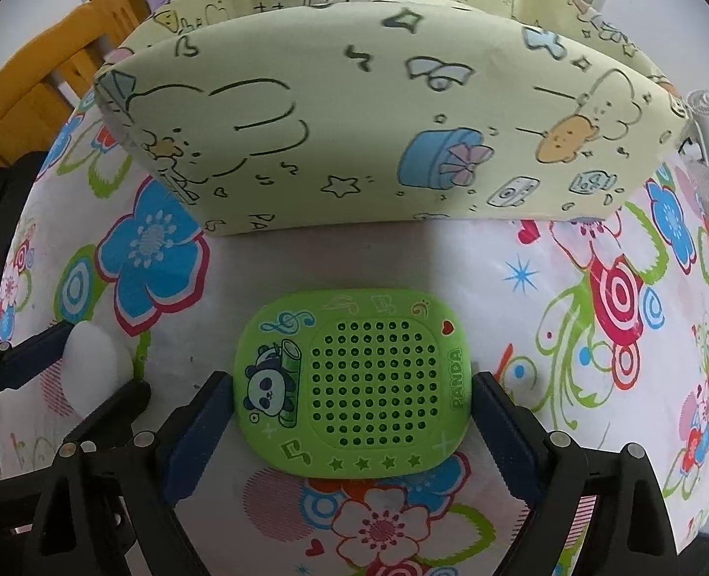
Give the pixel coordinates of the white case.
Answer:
(92, 364)

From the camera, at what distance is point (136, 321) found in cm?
12.3

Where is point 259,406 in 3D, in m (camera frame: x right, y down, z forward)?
(-0.035, 0.044, 0.103)

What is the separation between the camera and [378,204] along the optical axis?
11.2cm

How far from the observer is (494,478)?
103mm

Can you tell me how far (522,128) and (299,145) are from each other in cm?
6.4

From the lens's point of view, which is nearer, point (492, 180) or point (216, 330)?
point (492, 180)

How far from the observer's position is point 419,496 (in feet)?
0.335

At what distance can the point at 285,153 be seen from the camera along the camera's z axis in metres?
0.080

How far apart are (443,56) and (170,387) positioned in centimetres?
15.4

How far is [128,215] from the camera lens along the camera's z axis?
0.139 m

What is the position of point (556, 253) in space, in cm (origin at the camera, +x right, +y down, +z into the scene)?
(10.4, -1.8, 13.1)

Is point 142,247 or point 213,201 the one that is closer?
point 213,201

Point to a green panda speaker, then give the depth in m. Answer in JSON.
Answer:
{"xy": [355, 383], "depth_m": 0.105}

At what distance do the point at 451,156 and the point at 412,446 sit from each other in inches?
3.91

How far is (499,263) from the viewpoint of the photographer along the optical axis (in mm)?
129

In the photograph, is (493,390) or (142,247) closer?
(493,390)

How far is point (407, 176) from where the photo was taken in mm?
94

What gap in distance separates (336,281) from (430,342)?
4.6 cm
